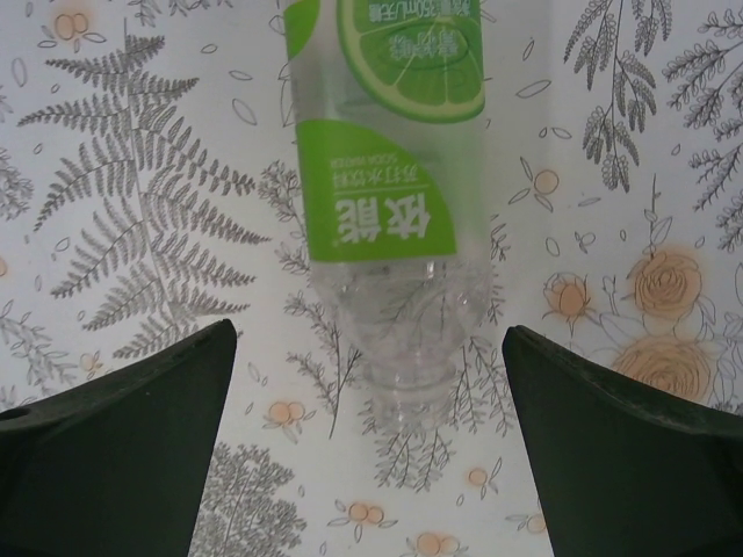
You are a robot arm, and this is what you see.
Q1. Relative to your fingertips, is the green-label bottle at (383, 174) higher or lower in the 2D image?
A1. higher

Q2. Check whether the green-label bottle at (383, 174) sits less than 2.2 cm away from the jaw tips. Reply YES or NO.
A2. NO

